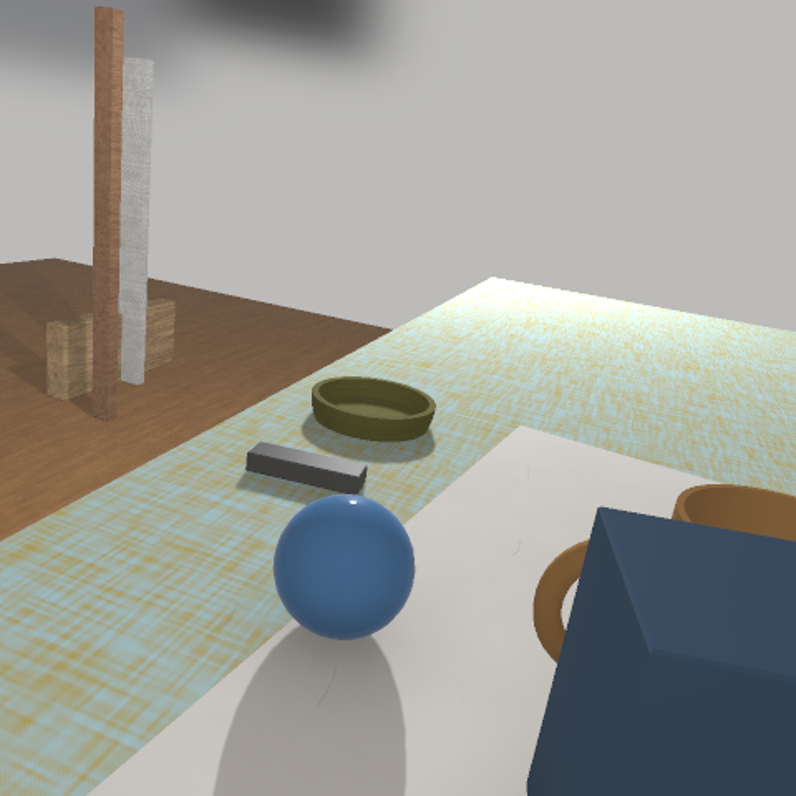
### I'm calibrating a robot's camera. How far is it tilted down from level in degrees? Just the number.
18

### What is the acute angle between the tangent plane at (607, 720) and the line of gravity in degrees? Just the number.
0

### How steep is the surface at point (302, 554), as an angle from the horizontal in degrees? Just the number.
61

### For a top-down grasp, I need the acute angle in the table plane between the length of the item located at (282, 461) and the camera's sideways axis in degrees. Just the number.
12

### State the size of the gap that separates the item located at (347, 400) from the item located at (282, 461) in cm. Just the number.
6

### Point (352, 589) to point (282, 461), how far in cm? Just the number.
17

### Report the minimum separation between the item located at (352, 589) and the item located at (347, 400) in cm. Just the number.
18

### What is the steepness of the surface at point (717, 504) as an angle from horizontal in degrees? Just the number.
90

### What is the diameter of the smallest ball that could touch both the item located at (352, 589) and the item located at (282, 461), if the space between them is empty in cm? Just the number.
10

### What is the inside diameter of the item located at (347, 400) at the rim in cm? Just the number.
8

